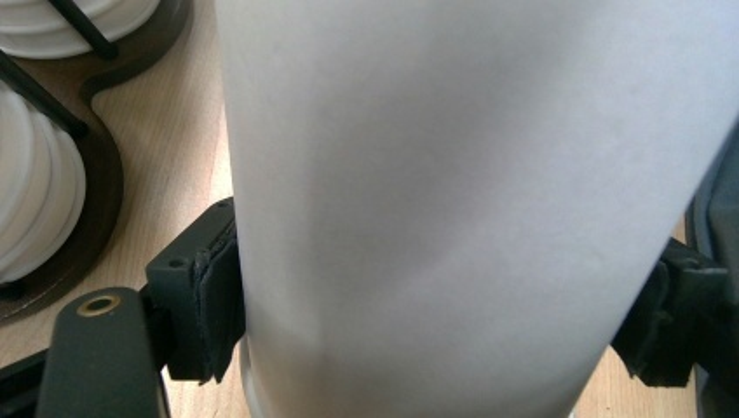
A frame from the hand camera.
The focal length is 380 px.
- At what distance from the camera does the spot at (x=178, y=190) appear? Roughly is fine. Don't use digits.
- Seventeen centimetres.
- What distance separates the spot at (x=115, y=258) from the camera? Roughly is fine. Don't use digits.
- Sixteen centimetres.
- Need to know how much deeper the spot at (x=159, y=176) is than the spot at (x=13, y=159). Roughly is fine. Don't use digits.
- Five centimetres.
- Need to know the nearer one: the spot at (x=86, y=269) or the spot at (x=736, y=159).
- The spot at (x=86, y=269).
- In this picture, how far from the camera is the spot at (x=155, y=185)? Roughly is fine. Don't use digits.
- Sixteen centimetres.
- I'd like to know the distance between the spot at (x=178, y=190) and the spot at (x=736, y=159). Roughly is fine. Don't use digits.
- Twenty-eight centimetres.
